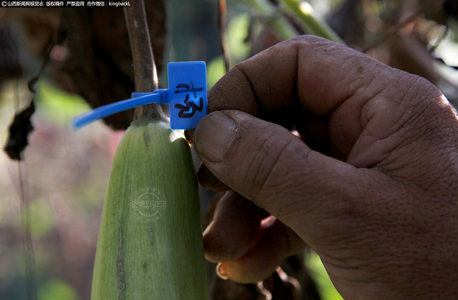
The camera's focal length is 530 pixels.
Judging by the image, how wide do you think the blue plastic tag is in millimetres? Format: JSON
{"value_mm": 24}
